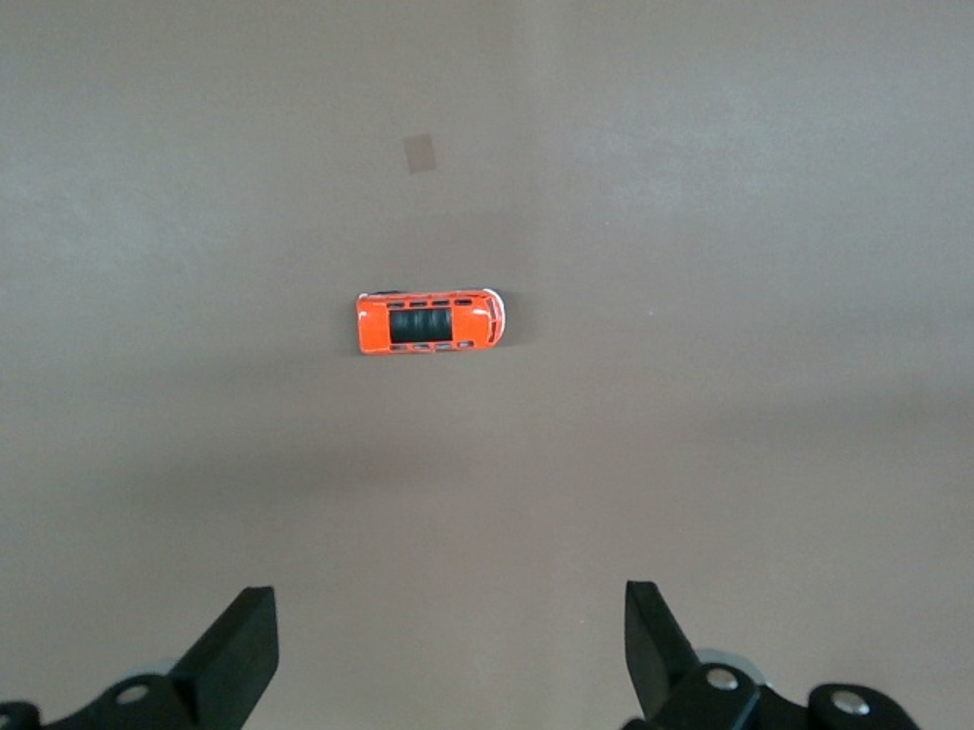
Input: Locate the bus and estimate the distance from the camera (mm).
Output: (429, 321), 479 mm
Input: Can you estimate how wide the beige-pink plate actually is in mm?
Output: not in this picture
